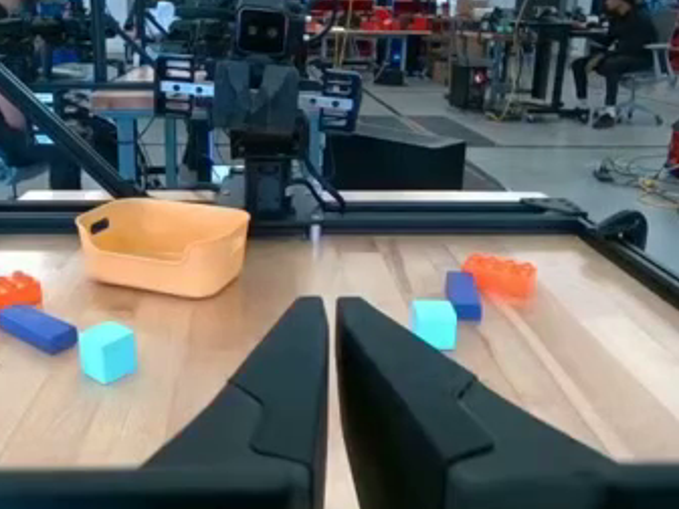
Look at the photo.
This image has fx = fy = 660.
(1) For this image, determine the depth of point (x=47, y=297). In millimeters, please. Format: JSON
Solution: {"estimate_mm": 568}
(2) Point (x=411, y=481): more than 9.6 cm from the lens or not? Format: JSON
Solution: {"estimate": false}
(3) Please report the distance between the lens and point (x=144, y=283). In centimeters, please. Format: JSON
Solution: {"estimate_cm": 58}
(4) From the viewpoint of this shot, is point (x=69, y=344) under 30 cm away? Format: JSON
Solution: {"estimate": false}
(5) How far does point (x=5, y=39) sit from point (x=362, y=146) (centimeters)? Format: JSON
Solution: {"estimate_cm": 139}
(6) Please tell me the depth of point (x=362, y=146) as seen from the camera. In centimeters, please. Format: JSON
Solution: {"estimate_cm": 269}
